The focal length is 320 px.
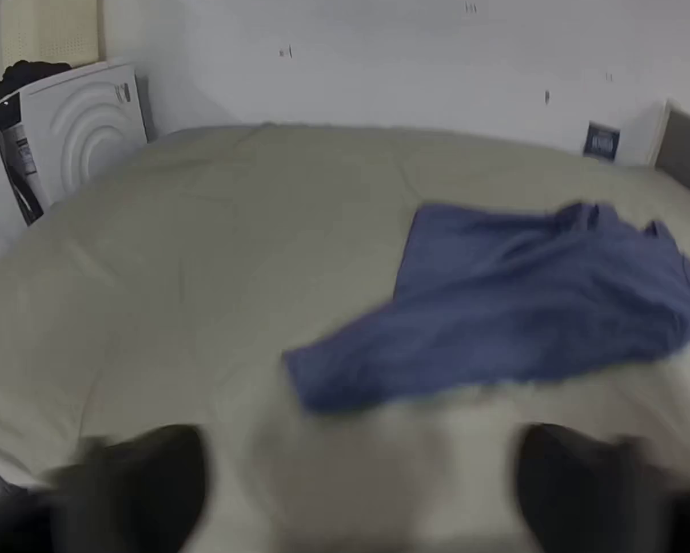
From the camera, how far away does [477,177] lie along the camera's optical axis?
1.827 ft

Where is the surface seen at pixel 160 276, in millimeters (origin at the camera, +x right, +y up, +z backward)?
(-233, 0, -371)

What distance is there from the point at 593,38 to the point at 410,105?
0.815m

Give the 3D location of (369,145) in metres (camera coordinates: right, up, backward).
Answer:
(0.053, 0.299, -0.704)

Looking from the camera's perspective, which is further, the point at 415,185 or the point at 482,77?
the point at 482,77

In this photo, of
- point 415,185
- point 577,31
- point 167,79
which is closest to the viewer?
point 415,185

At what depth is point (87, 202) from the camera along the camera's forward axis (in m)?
0.579

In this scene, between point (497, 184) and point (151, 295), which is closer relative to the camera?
point (151, 295)

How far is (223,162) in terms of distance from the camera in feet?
2.180

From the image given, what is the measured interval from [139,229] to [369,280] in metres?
0.390

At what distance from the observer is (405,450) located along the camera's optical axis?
0.706 ft

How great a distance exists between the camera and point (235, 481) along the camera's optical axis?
0.200 meters

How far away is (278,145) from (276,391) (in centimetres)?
63.7

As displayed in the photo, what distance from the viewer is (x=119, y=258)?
40.7 cm

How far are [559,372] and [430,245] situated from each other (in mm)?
199

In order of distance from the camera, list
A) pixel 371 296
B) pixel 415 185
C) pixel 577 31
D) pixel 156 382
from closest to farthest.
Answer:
pixel 156 382, pixel 371 296, pixel 415 185, pixel 577 31

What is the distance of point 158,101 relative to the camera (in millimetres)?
1137

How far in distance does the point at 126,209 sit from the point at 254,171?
0.871 feet

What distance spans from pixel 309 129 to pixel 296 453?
31.93 inches

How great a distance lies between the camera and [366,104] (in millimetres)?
1106

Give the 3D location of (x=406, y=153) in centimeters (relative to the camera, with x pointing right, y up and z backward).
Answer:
(12.9, 26.1, -65.1)

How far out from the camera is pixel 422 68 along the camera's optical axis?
99.1 cm

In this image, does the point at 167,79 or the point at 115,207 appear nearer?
the point at 115,207
